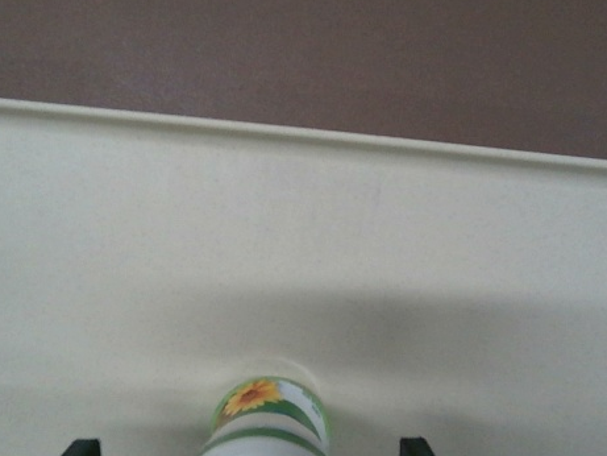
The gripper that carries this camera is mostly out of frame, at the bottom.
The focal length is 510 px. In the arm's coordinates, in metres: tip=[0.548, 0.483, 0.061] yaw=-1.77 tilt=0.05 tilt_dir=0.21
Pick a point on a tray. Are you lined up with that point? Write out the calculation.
Tray: at (75, 270)
Spot straight below the gripper: (253, 442)
Offset right in the picture ≈ -0.082 m
Offset up in the picture ≈ 0.048 m
Picture right, in the arm's axes = (cos(yaw), sin(yaw)) = (cos(-1.77), sin(-1.77)) = (-0.198, -0.980)
Picture up, in the arm's axes = (-sin(yaw), cos(yaw)) = (0.980, -0.198)
Move = offset right * picture right + offset up * picture up = -0.082 * (-0.198, -0.980) + 0.048 * (0.980, -0.198) = (0.063, 0.071) m
Target = tip + move = (0.548, 0.483) + (0.063, 0.071) = (0.611, 0.554) m
Distance to move = sqrt(0.063^2 + 0.071^2) = 0.095 m
Lined up (within 0.02 m)? 0.095 >= 0.02, so no
